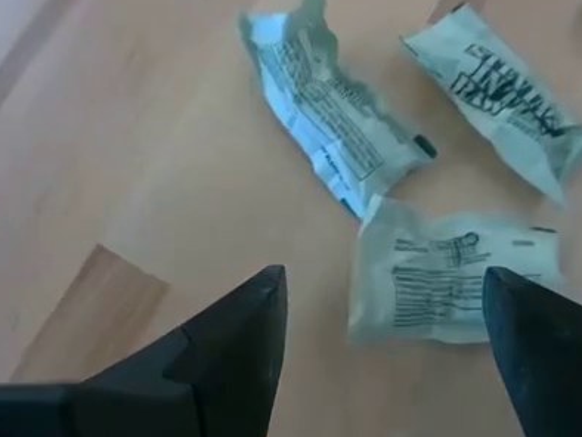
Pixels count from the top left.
max dimension of the green-white paper packet at <508, 105>: 5 cm
measured depth of the green-white paper packet at <508, 105>: 12 cm
